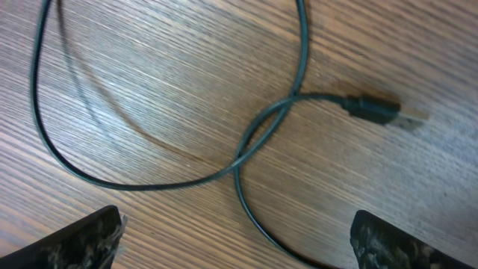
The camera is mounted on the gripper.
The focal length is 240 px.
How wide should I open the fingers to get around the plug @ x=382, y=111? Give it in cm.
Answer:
Roughly 1.2 cm
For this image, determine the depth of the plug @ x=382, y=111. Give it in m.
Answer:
Roughly 0.114 m
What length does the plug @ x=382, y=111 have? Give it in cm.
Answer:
Roughly 4.0 cm
